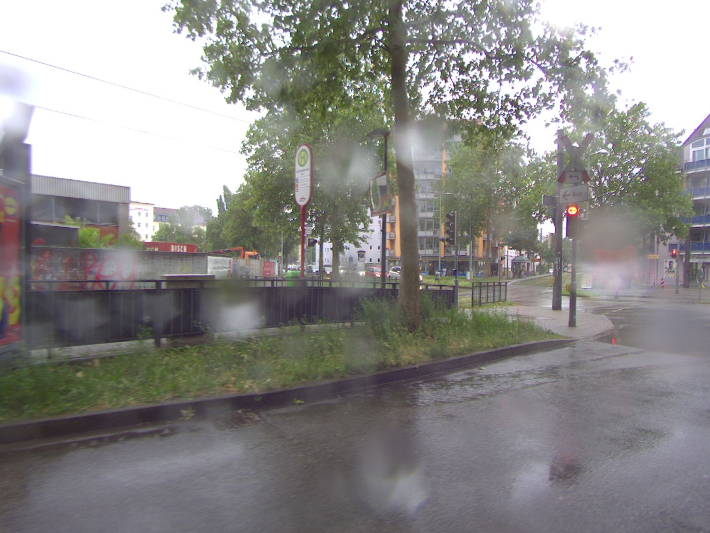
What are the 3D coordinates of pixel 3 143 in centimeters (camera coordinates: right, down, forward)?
(-436, -147, 533)

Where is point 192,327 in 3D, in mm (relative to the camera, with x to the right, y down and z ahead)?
(-2635, 951, 7099)

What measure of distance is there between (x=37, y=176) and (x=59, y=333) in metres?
17.1

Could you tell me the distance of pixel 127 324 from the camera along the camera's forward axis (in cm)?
632

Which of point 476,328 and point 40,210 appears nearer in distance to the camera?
point 476,328

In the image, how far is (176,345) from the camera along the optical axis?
667cm

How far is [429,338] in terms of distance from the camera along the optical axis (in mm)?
7669

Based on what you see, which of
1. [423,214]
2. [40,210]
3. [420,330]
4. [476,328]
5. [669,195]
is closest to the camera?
[420,330]

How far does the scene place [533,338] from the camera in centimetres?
877

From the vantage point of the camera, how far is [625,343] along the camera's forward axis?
9.08 metres

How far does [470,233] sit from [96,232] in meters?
47.7

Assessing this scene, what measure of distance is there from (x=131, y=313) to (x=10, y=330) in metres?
1.60

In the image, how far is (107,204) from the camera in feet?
75.1

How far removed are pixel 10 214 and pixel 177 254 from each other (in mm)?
14514

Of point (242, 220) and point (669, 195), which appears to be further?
point (242, 220)

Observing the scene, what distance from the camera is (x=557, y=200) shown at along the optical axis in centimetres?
1267

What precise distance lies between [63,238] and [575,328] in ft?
55.7

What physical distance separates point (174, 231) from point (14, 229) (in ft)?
195

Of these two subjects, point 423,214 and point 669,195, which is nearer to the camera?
point 669,195

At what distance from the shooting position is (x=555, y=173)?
40.7 feet

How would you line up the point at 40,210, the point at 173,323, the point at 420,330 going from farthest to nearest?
1. the point at 40,210
2. the point at 420,330
3. the point at 173,323

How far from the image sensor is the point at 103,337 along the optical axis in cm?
609

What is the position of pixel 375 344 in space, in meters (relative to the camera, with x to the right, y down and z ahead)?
(0.27, 1.02, 6.09)
